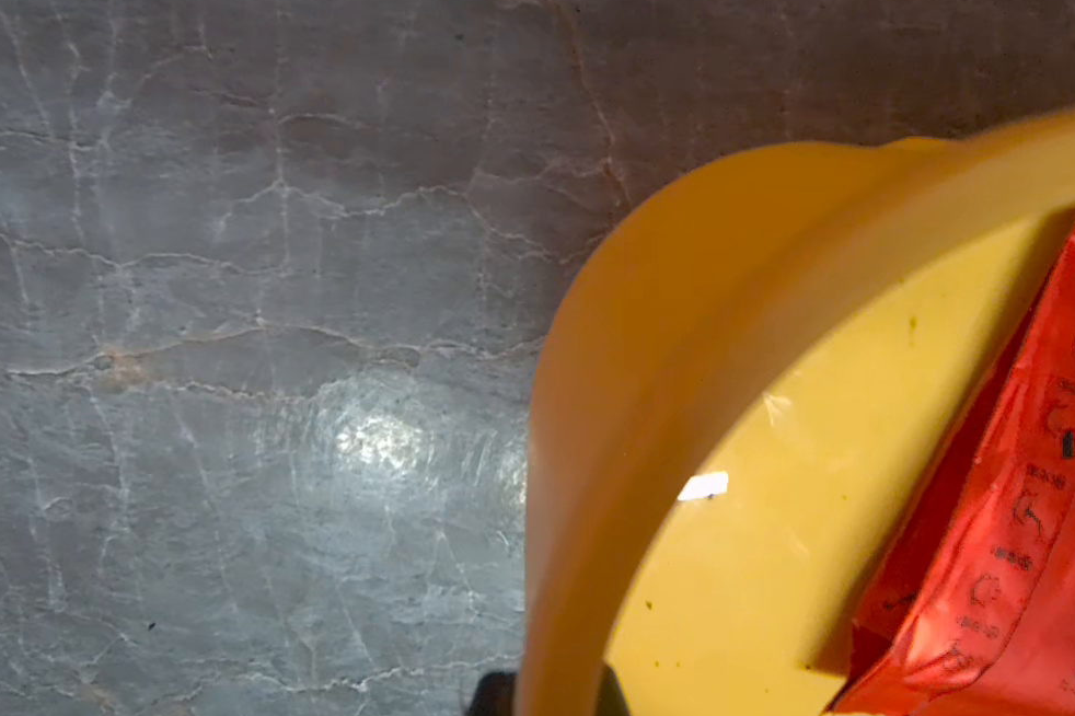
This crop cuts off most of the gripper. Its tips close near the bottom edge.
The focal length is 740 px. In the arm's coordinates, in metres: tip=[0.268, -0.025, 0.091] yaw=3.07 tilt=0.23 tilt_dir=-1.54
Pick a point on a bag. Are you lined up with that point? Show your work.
Bag: pixel (1017, 611)
Spot straight below the gripper: (548, 699)
Error right in the picture: about 0.084 m
Error up in the picture: about -0.013 m (as if seen from straight overhead; perspective puts the point's pixel above the landing spot)
Picture right, in the arm's axes = (cos(yaw), sin(yaw)) = (cos(3.07), sin(3.07)) = (-0.997, 0.072)
Picture up, in the arm's axes = (-sin(yaw), cos(yaw)) = (-0.072, -0.997)
Move = error right * picture right + error up * picture up = 0.084 * (-0.997, 0.072) + (-0.013) * (-0.072, -0.997) = (-0.083, 0.019) m
Target = tip + move = (0.268, -0.025) + (-0.083, 0.019) = (0.185, -0.006) m
Length of the move = sqrt((-0.083)^2 + 0.019^2) = 0.085 m
Lined up (within 0.02 m)? 0.085 >= 0.02, so no
